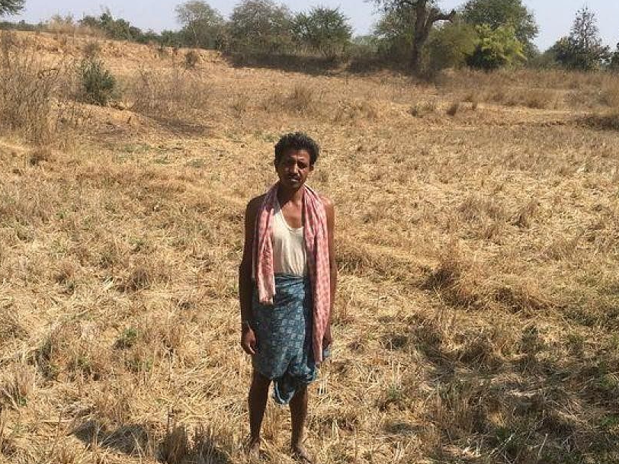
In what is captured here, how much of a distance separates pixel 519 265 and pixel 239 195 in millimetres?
3597

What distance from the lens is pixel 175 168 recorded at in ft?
27.8

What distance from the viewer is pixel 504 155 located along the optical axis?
10148mm

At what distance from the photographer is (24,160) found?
7695mm

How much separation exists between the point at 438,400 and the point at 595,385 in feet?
3.39

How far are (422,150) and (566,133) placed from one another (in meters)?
4.66

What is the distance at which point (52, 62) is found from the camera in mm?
18034

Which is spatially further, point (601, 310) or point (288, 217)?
point (601, 310)

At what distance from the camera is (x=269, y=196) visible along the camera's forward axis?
240 cm

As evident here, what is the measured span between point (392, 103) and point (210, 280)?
1289 cm

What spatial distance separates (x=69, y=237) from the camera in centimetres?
553

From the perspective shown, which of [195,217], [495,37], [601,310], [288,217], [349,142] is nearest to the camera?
[288,217]

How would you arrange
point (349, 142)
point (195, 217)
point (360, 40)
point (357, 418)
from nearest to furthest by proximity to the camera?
point (357, 418) → point (195, 217) → point (349, 142) → point (360, 40)

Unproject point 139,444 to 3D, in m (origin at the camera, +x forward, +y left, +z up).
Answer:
(2.90, 0.90, -1.12)

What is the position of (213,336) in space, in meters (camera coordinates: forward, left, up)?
(4.04, 0.70, -0.77)

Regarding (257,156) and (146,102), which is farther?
(146,102)

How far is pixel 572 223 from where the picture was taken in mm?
6704

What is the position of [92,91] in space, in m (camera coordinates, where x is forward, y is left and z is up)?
(12.05, 4.80, 3.12)

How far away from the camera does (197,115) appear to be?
42.0 ft

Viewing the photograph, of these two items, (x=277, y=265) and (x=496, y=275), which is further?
(x=496, y=275)

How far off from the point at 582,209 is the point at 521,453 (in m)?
5.14

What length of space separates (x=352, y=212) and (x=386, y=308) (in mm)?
2405

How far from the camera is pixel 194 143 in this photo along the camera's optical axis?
10454 mm
